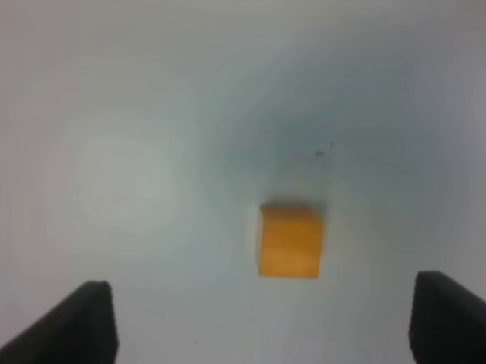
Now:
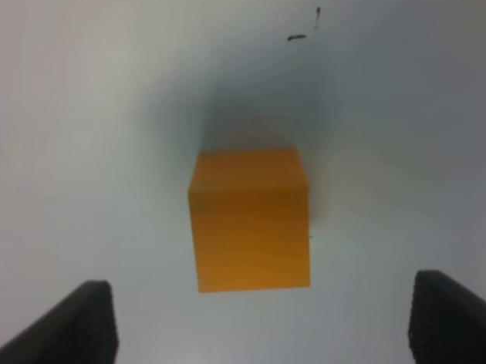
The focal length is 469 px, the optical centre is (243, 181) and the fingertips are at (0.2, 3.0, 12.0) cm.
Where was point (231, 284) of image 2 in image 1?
[276, 272]
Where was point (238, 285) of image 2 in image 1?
[280, 273]
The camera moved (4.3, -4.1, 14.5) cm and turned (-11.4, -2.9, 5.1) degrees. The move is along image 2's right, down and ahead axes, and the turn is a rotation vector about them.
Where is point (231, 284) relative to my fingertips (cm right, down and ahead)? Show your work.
Same point in image 1: (276, 272)
Lens distortion: small
Without the rotation = (276, 272) rotated by (11.4, 2.9, -5.1) degrees = (303, 174)
Disparity in y = 174 − 284 = -110 px
Pixels from centre = 174 − 181 = -7 px
Depth = (focal length × move down − pixels from centre × move ahead) / disparity = (469 × (-4.1) − (-7) × 14.5) / (-110) = (-1922.9 − (-101.5)) / (-110) = -1821.4 / (-110) = 16.6 cm
Right of the camera = (x − centre x) × depth / focal length = (231 − 243) × 16.6 / 469 = -0.4 cm
Down from the camera = (y − centre y) × depth / focal length = (284 − 181) × 16.6 / 469 = 3.6 cm
Offset = (right, down, depth) − fingertips = (-0.4, 3.6, 16.6) − (0.2, 3.0, 12.0) = (-0.6, 0.6, 4.6) cm
Is that point where the fingertips would close? no
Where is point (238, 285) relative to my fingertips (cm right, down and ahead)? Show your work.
Same point in image 1: (280, 273)
Lens distortion: small
Without the rotation = (280, 273) rotated by (11.4, 2.9, -5.1) degrees = (307, 174)
Disparity in y = 174 − 285 = -111 px
Pixels from centre = 174 − 181 = -7 px
Depth = (focal length × move down − pixels from centre × move ahead) / disparity = (469 × (-4.1) − (-7) × 14.5) / (-111) = (-1922.9 − (-101.5)) / (-111) = -1821.4 / (-111) = 16.4 cm
Right of the camera = (x − centre x) × depth / focal length = (238 − 243) × 16.4 / 469 = -0.2 cm
Down from the camera = (y − centre y) × depth / focal length = (285 − 181) × 16.4 / 469 = 3.6 cm
Offset = (right, down, depth) − fingertips = (-0.2, 3.6, 16.4) − (0.2, 3.0, 12.0) = (-0.4, 0.6, 4.4) cm
Is that point where the fingertips would close? no
